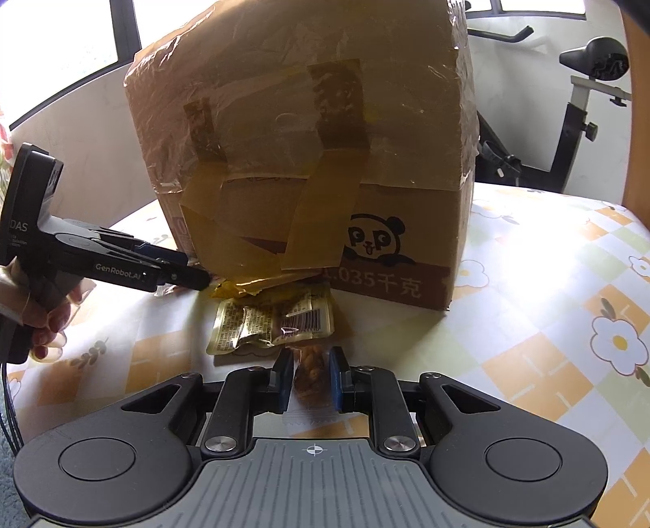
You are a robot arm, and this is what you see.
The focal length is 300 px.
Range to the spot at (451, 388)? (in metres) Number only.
0.082
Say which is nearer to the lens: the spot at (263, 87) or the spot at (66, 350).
spot at (263, 87)
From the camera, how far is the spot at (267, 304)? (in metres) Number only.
0.224
